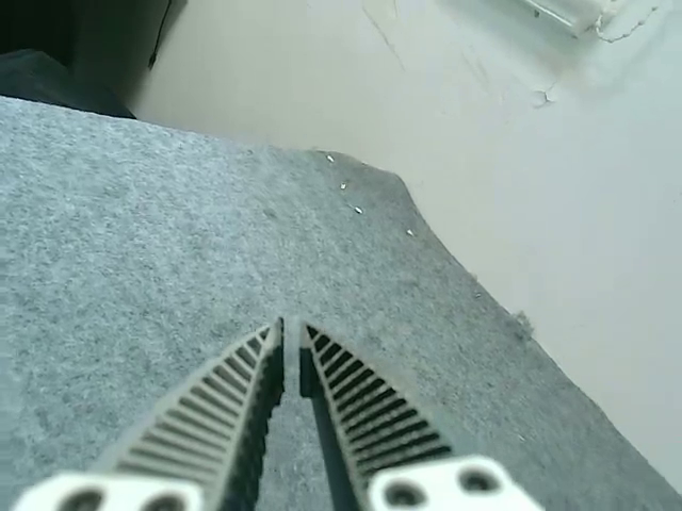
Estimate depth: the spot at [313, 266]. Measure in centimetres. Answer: 39.7 centimetres.
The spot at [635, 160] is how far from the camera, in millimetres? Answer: 438 millimetres.
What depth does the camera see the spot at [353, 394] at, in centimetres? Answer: 9.9 centimetres.
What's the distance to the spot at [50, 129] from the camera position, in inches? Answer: 13.7 inches.
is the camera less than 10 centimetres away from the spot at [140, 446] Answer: Yes.
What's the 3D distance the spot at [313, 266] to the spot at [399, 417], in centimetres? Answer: 30.9 centimetres.
